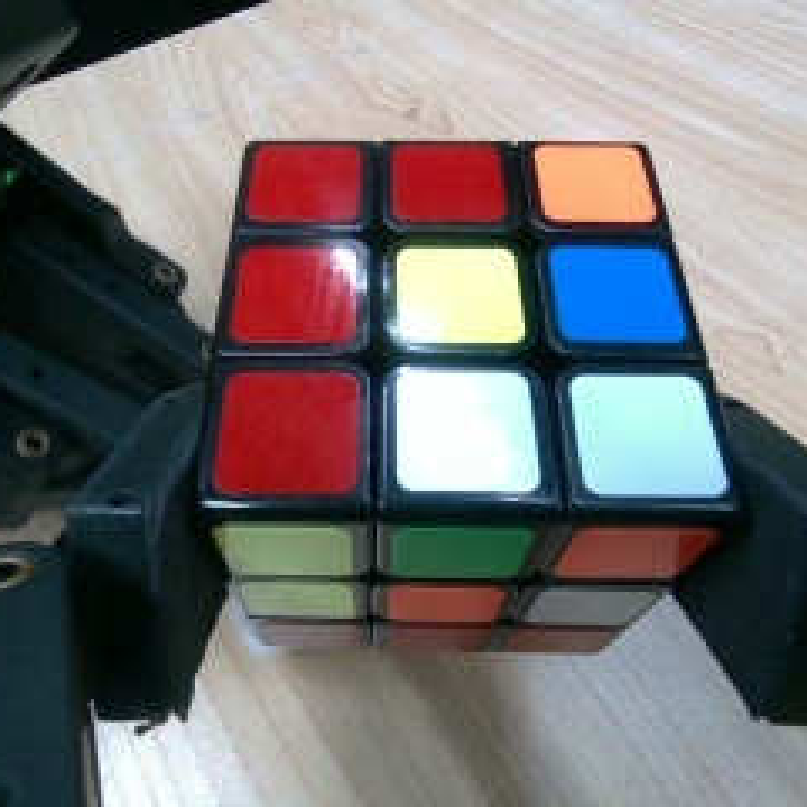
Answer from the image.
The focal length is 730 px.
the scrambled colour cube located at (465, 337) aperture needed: 5 centimeters
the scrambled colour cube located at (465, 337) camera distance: 8 centimeters
